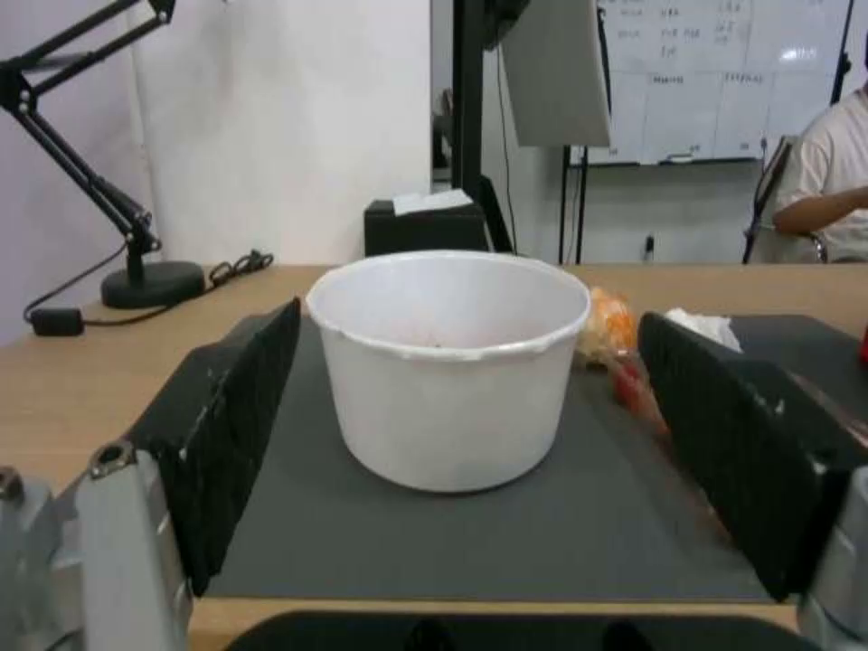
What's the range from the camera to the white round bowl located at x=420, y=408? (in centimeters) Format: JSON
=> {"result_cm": 28}
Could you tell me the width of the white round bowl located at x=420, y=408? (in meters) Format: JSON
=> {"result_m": 0.17}
